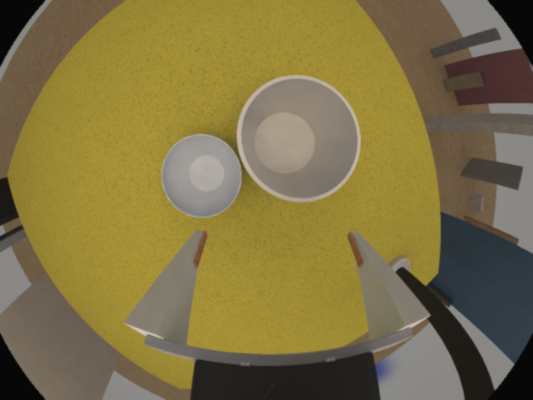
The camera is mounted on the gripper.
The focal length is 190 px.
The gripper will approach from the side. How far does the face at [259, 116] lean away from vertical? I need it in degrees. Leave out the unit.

14

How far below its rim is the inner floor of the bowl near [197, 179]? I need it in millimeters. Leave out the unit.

43

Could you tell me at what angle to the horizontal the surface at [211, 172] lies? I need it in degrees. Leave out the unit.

0

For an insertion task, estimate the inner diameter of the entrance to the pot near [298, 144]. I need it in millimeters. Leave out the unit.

127

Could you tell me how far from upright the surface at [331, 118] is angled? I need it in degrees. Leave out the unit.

10

